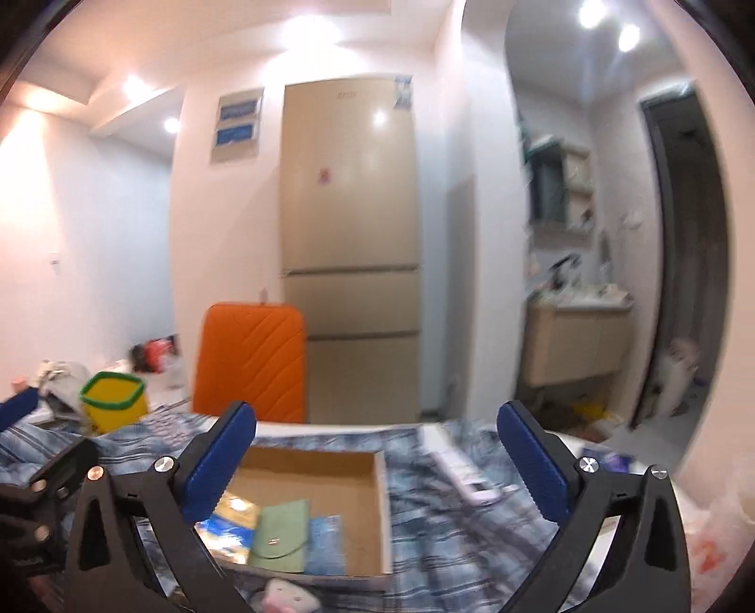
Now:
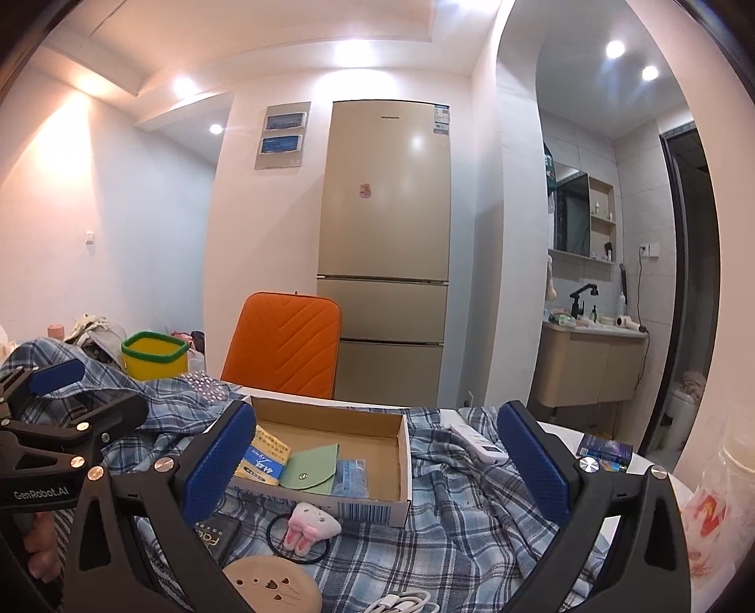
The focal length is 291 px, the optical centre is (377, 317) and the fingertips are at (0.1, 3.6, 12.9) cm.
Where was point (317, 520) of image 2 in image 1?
[293, 600]
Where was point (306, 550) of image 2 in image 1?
out of view
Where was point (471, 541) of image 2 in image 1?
[459, 599]
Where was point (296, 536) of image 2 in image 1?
out of view
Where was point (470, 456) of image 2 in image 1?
[456, 496]
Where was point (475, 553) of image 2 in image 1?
[464, 611]
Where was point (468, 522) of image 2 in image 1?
[456, 578]
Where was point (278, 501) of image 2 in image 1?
[251, 575]
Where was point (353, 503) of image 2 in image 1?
[329, 579]
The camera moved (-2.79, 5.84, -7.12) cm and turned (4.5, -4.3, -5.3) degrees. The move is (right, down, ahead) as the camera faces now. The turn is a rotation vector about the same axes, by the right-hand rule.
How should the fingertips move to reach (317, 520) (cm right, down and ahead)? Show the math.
Same point in image 1: (293, 600)
Lens distortion: too large to triangulate
Depth by eye ~ 19.8 cm
Right of the camera ~ -5.0 cm
Down from the camera ~ 17.1 cm
From the fingertips = (right, down, depth) - fingertips = (-5.0, 17.1, 19.8) - (0.1, 3.6, 12.9) = (-5.1, 13.5, 6.9) cm
Between the fingers? no
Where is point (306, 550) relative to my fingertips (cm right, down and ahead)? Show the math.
Same point in image 1: out of view, so can't triangulate
Depth by eye ~ 17.9 cm
Right of the camera ~ -6.0 cm
Down from the camera ~ 19.5 cm
From the fingertips = (right, down, depth) - fingertips = (-6.0, 19.5, 17.9) - (0.1, 3.6, 12.9) = (-6.1, 15.9, 5.0) cm
Between the fingers? no
